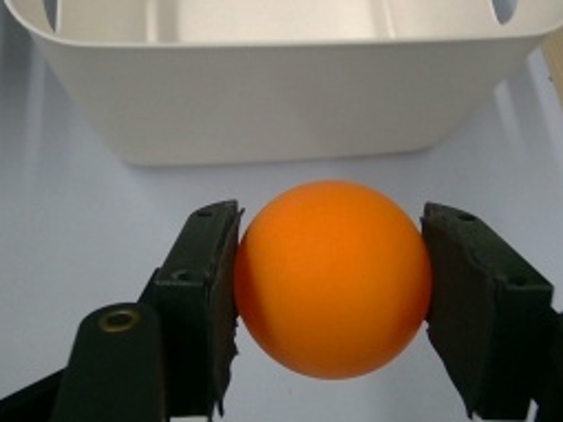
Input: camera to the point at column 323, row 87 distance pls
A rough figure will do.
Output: From the lens, the point at column 323, row 87 is about 23 cm away.
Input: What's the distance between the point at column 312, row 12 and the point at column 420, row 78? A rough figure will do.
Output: From the point at column 312, row 12 to the point at column 420, row 78 it is 17 cm.
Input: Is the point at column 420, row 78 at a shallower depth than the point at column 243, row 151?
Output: yep
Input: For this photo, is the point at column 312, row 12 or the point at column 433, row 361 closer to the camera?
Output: Between the point at column 312, row 12 and the point at column 433, row 361, the one that comes first in depth is the point at column 433, row 361.
